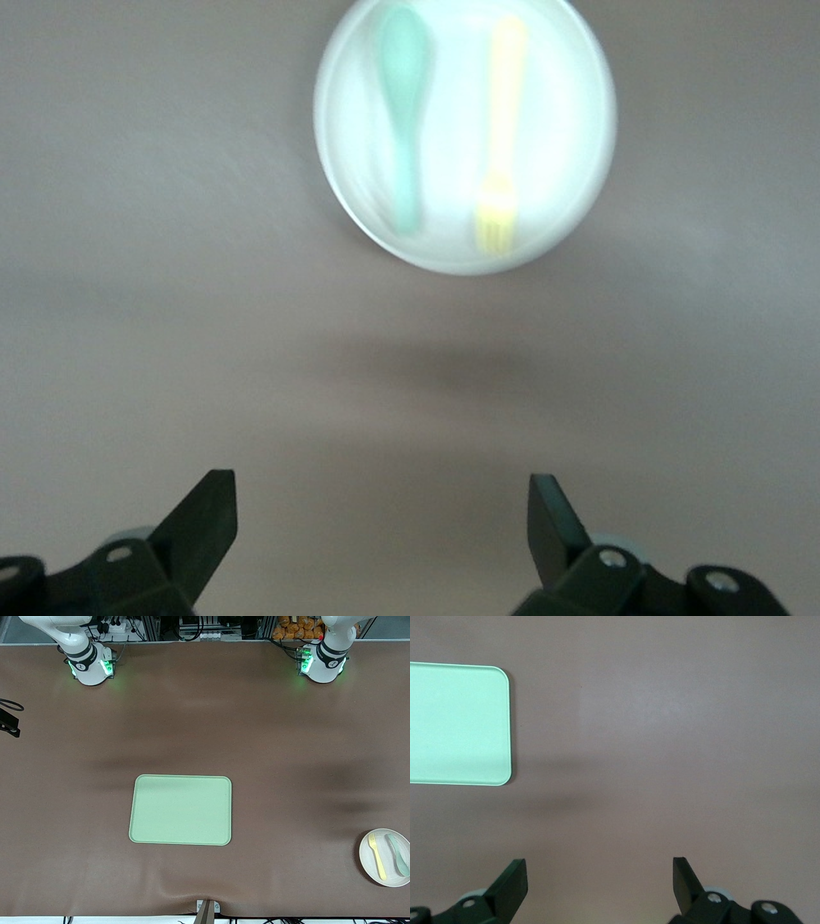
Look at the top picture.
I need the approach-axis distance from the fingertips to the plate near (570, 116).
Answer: 20.5 cm
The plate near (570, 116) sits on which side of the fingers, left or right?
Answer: Right
